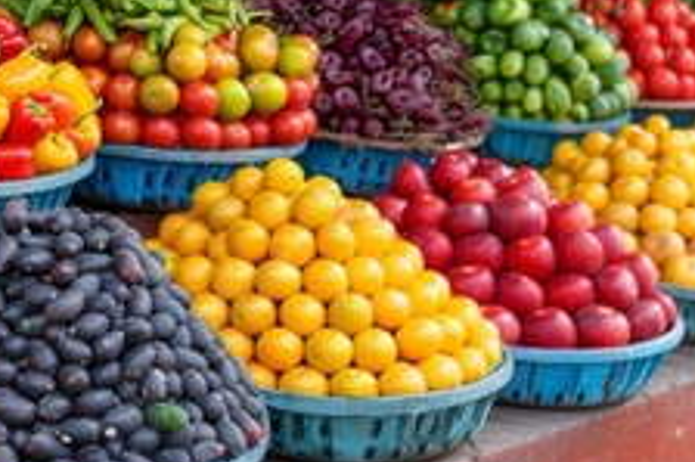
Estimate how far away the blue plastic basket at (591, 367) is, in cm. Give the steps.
Endpoints: (497, 399), (684, 323)
Real size: about 36.2 cm
Size in pixels = sqrt((684 - 497)^2 + (399 - 323)^2) = 202 px
Focal length: about 1580 px
Depth = focal length * real size / size in pixels = 1580 * 36.2 / 202 = 283.1 cm
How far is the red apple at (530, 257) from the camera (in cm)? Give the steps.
Endpoints: (505, 257), (556, 257)
Real size: about 9.4 cm
Size in pixels = 556 - 505 = 51 px
Depth = focal length * real size / size in pixels = 1580 * 9.4 / 51 = 291.2 cm
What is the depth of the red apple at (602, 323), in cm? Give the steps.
Endpoints: (575, 326), (630, 326)
Real size: about 9.8 cm
Size in pixels = 630 - 575 = 55 px
Depth = focal length * real size / size in pixels = 1580 * 9.8 / 55 = 281.5 cm
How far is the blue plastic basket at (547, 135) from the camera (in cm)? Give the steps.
Endpoints: (490, 129), (628, 122)
Real size: about 35.5 cm
Size in pixels = sqrt((628 - 490)^2 + (129 - 122)^2) = 138 px
Depth = focal length * real size / size in pixels = 1580 * 35.5 / 138 = 406.4 cm
